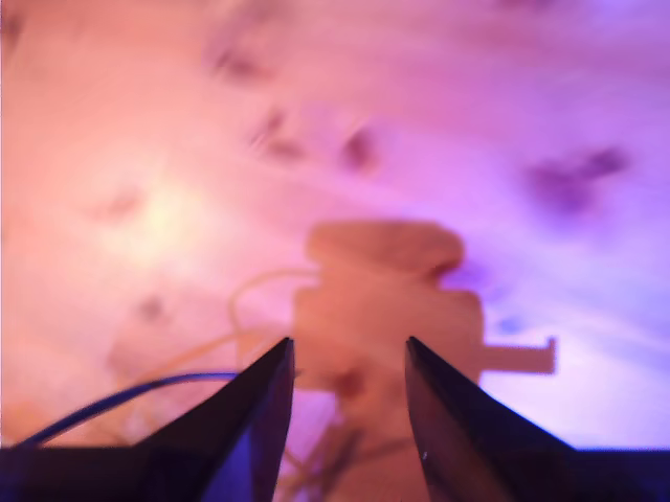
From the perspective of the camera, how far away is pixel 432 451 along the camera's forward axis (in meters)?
0.10

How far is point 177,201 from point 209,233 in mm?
38

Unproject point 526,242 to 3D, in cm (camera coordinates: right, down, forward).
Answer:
(11.1, -0.7, 28.6)

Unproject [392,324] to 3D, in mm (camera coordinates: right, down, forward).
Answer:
(32, 45, 301)

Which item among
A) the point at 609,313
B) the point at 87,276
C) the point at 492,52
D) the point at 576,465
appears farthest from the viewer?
the point at 87,276

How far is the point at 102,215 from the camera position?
371mm

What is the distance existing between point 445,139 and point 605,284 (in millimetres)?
129

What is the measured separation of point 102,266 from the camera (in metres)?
0.36

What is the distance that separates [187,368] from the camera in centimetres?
33.5

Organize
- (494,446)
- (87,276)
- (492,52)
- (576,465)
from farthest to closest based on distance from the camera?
(87,276)
(492,52)
(494,446)
(576,465)

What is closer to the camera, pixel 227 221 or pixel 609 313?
pixel 609 313

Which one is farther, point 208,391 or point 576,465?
point 208,391

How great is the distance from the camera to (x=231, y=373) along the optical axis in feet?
1.07

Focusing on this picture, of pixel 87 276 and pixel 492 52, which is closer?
pixel 492 52

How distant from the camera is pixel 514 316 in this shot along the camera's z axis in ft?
0.93

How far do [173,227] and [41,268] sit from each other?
122 millimetres

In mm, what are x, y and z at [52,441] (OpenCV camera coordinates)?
(-217, 141, 356)

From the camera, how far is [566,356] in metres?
0.27

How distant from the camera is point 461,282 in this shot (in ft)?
0.96

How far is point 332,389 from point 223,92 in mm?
229

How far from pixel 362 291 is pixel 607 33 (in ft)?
0.71

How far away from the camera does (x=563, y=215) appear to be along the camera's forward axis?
0.28 metres
